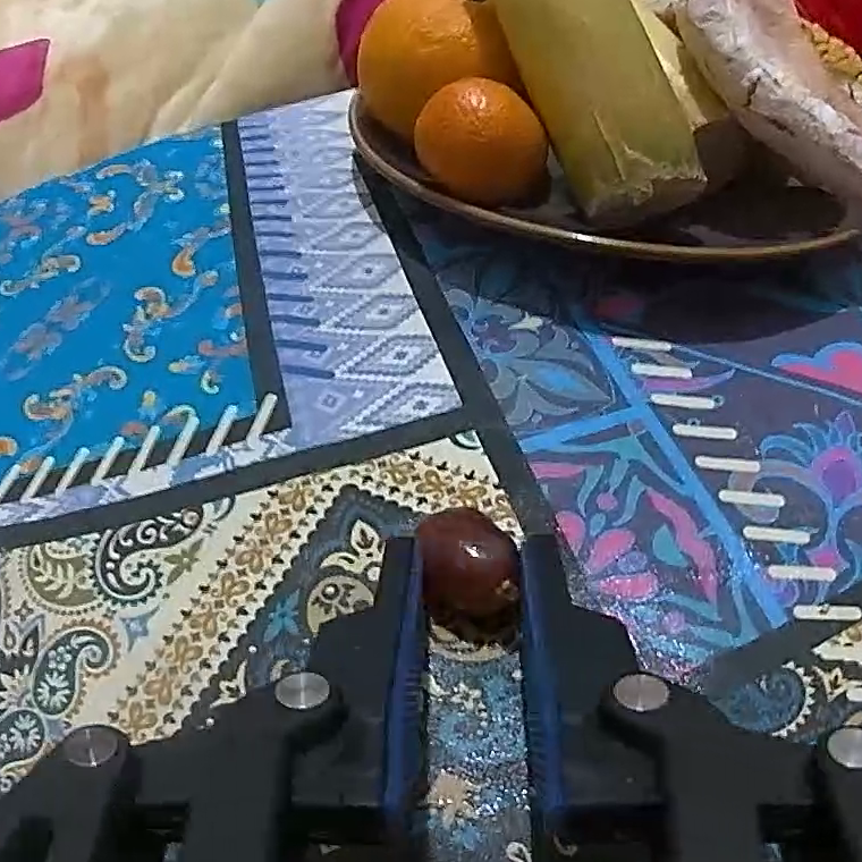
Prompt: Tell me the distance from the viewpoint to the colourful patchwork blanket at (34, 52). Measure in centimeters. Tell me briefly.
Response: Maybe 40.5 cm.

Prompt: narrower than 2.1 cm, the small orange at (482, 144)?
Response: no

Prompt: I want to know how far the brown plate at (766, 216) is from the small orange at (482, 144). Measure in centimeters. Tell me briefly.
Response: Looks like 9.4 cm.

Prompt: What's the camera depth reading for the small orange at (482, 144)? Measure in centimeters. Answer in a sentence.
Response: I'd estimate 17.1 cm.

